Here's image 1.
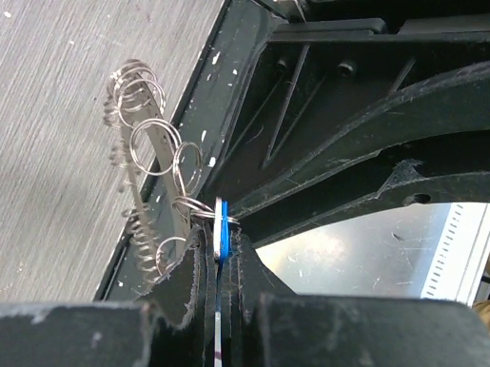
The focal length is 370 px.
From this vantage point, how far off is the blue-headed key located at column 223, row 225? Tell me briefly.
12.2 centimeters, roughly.
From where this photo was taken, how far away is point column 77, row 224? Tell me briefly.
About 39.3 centimeters.
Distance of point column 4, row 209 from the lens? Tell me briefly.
I'd estimate 36.4 centimeters.
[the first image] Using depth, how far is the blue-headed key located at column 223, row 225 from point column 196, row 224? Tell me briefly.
About 2.3 centimeters.
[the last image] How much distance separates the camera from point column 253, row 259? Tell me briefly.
Around 10.6 centimeters.
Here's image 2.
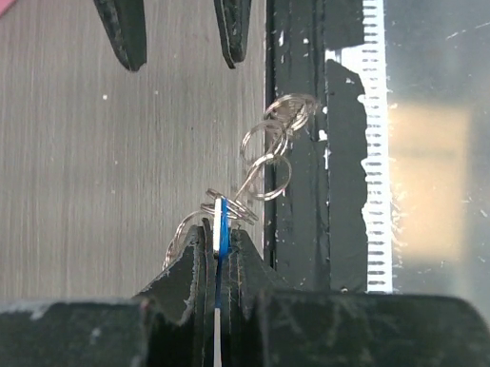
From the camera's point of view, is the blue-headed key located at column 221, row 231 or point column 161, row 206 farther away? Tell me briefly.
That would be point column 161, row 206.
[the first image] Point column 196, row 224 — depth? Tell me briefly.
About 14.2 centimeters.
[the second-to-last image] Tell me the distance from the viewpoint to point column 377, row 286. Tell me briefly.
Point column 377, row 286 sits about 56.9 centimeters away.
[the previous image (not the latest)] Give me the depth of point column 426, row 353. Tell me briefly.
I'd estimate 3.2 centimeters.
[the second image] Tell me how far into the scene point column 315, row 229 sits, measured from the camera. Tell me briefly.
I'd say 41.9 centimeters.
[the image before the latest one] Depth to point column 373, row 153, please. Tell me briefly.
Depth: 12.4 centimeters.
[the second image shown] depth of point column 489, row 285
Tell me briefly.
41.1 centimeters.
